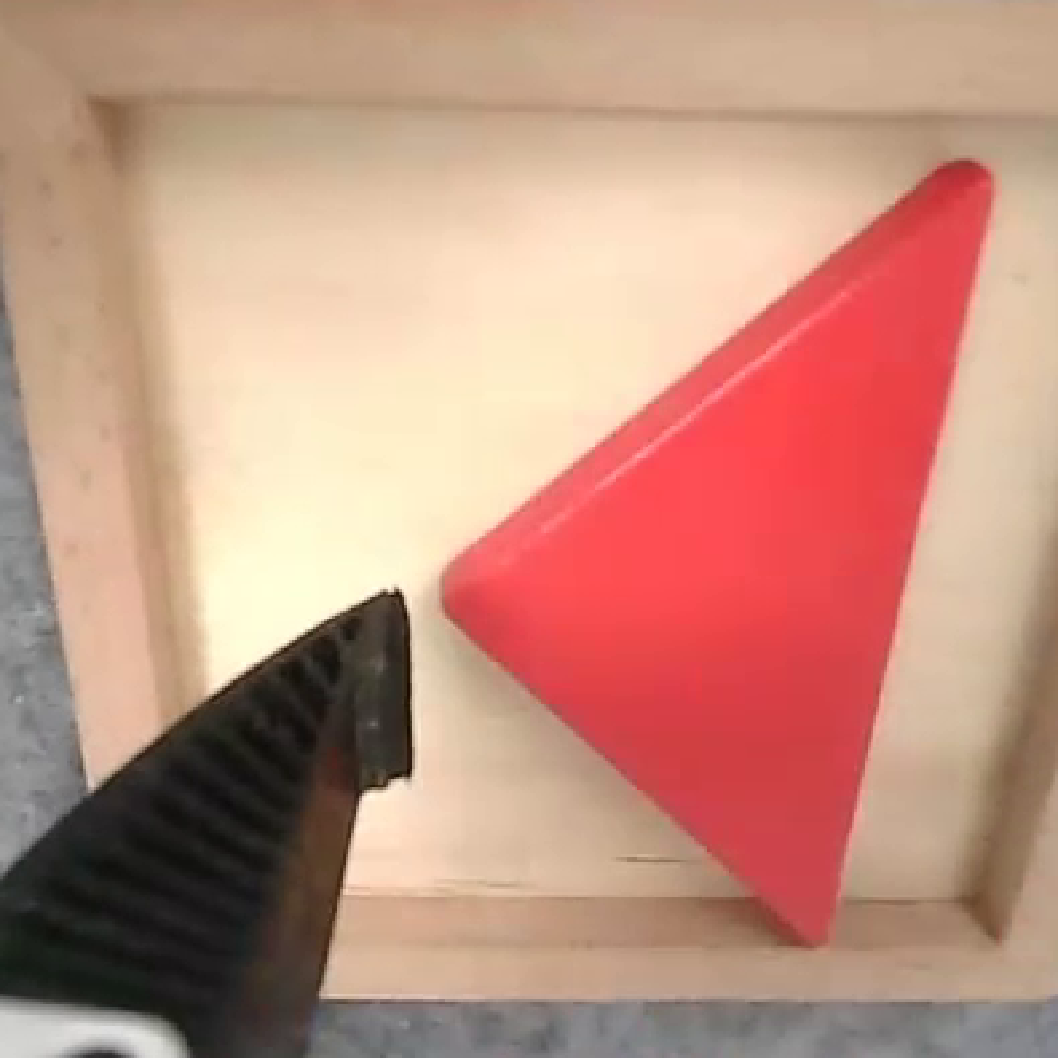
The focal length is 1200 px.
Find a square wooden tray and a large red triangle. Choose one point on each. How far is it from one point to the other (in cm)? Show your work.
Square wooden tray: pixel (36, 341), depth ≈ 12.0 cm
Large red triangle: pixel (756, 582), depth ≈ 13.3 cm
Difference in the image plane ≈ 7.8 cm
Depth difference = 13.3 - 12.0 = 1.3 cm
Distance = √(difference in the image plane² + depth difference²) = √(7.8² + 1.3²) = 7.9 cm
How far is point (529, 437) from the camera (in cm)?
13.2
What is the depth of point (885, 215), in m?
0.123
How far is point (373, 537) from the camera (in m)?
0.137
